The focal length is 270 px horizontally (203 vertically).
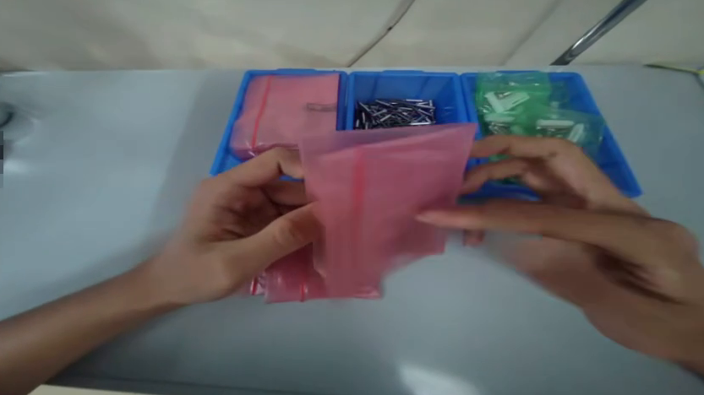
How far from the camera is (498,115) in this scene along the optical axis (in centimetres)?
22.5

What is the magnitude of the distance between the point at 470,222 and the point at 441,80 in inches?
7.47

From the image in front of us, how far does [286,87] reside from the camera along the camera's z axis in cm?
21.5

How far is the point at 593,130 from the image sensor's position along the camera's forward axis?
0.215 meters

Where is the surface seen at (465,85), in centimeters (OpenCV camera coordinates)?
(9.7, -12.8, 22.6)

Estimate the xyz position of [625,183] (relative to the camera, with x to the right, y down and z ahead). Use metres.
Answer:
(0.183, -0.016, 0.207)

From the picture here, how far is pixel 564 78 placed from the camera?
9.42 inches

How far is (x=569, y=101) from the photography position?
0.239 metres

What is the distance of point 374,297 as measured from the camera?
22.1 cm

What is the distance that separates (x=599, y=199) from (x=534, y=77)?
162 millimetres

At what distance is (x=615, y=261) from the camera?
140 millimetres

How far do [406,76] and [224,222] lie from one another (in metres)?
0.222

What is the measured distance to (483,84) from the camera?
0.743 ft

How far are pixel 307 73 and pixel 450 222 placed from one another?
20.6 centimetres

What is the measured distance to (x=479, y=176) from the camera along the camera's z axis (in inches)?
6.82

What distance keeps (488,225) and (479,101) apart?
0.529 ft

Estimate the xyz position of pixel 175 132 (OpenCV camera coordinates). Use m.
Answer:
(-0.186, -0.088, 0.248)
